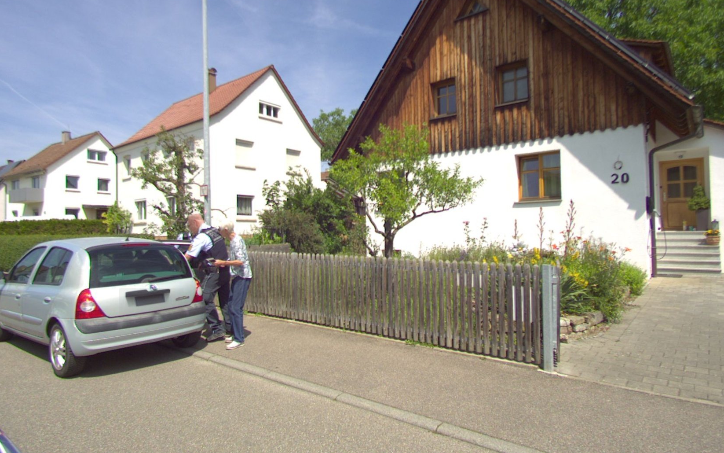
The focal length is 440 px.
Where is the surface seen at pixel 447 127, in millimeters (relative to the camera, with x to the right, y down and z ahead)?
(2645, -2981, 13646)

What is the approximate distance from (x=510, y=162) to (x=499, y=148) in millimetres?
513

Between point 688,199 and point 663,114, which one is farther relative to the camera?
point 688,199

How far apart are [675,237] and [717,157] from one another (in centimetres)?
231

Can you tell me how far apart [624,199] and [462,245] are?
4.31 meters

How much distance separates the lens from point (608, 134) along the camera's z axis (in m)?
11.1

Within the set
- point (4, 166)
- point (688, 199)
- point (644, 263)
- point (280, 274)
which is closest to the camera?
point (280, 274)

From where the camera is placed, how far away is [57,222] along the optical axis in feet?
103

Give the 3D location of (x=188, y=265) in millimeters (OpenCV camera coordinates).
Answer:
(-2169, 470, 5401)

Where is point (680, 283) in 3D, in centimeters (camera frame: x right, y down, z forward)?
(697, 122, 995)

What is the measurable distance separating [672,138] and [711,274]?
4046 millimetres

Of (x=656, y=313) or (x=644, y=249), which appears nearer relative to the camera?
(x=656, y=313)

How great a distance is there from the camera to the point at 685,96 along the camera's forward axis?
9.53 metres

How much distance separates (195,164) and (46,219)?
27889 mm

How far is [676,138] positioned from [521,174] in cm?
439

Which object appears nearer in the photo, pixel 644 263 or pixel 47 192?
pixel 644 263

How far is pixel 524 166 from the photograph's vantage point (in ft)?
42.1

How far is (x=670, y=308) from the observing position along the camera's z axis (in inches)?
293

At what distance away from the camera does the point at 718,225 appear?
39.8ft

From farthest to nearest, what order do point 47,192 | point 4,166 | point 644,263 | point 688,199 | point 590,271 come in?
point 4,166 → point 47,192 → point 688,199 → point 644,263 → point 590,271

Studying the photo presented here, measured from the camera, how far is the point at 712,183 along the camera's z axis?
1224cm

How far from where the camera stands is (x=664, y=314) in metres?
7.06

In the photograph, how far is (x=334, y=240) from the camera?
54.3 ft
